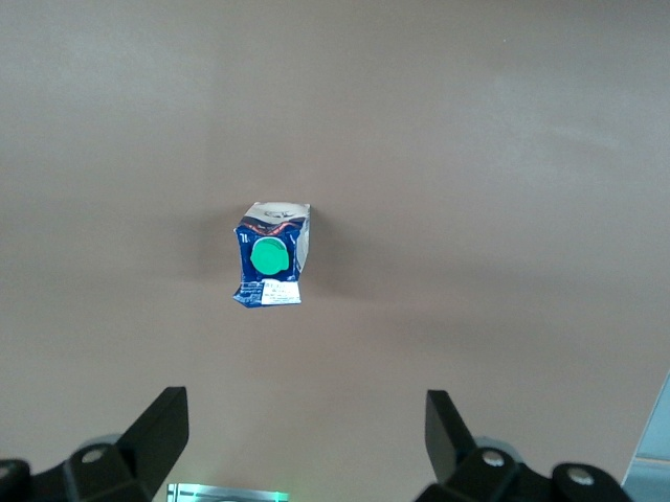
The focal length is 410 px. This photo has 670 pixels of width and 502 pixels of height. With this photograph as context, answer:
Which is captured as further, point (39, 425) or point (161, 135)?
point (39, 425)

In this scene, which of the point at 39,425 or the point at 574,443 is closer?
the point at 39,425

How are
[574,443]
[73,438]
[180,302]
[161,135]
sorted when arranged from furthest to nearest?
[574,443]
[73,438]
[180,302]
[161,135]

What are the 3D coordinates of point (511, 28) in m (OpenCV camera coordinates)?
(0.218, -0.281, 0.503)

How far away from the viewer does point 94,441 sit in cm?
61.8

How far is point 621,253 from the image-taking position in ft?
1.921

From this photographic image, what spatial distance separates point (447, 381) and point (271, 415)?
0.277m

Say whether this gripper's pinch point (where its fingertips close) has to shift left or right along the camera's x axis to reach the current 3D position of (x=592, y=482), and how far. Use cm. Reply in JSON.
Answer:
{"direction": "right", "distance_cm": 7.0}

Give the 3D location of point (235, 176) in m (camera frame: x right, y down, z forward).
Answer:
(-0.135, -0.101, 0.534)

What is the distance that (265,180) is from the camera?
53.7cm

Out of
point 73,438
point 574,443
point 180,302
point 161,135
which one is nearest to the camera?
point 161,135

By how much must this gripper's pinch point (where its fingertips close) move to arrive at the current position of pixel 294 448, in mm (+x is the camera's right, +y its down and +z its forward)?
(-57, 252, 477)

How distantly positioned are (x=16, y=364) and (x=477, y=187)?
2.306ft

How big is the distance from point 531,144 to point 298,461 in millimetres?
590

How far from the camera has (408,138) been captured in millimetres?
532

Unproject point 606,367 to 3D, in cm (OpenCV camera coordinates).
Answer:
(42.5, 18.2, 63.3)

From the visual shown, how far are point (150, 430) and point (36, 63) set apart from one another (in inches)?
21.97

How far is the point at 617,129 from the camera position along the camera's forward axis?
1.772ft

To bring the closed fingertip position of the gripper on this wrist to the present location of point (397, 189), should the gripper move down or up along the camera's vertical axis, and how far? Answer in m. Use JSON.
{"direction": "up", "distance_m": 0.145}

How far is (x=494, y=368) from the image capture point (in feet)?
2.042

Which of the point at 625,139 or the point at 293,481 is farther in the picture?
the point at 293,481

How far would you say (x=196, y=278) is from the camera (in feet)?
1.854

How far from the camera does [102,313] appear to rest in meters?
0.569

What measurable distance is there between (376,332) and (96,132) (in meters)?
0.462

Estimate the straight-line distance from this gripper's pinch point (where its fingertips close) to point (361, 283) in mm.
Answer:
418

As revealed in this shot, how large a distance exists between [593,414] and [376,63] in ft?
2.099

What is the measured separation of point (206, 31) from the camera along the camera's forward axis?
490 millimetres
